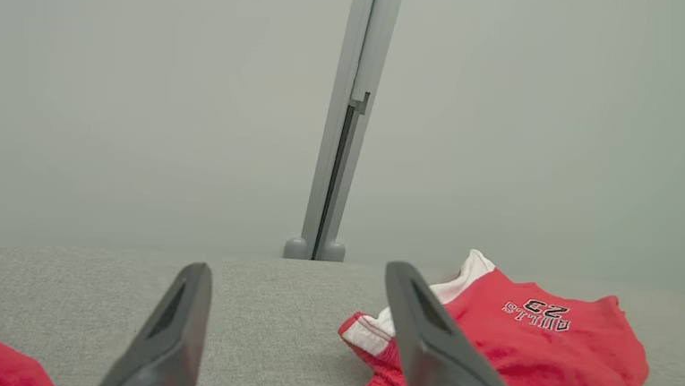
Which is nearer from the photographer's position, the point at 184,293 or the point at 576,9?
the point at 184,293

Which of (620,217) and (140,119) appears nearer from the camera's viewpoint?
(140,119)

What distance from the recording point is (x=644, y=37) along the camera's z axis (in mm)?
816

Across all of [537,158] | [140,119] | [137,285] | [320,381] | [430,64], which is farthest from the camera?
[537,158]

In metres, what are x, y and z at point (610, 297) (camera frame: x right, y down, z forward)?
(0.252, 0.099, 0.419)

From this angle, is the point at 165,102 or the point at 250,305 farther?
the point at 165,102

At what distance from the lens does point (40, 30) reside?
563mm

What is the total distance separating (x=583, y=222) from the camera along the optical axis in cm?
94.1

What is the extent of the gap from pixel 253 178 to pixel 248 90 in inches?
5.44

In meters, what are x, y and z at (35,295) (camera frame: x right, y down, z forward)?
(-0.219, 0.072, 0.289)

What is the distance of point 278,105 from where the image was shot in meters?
0.689

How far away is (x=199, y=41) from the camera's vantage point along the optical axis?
2.052ft

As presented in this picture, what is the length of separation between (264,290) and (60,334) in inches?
6.25

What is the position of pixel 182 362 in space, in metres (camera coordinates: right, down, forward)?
(-0.029, 0.031, 0.075)

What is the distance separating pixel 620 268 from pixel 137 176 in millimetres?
1038

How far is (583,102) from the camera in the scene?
83.2 centimetres

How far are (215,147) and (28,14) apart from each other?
0.292 m

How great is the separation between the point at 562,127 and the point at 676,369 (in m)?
0.529

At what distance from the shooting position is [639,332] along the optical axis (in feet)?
1.514

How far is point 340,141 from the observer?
2.476 feet

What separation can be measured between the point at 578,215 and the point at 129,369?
1.006m

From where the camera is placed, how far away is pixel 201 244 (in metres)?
0.727

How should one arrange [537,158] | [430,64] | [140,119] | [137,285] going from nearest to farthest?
[137,285] < [140,119] < [430,64] < [537,158]
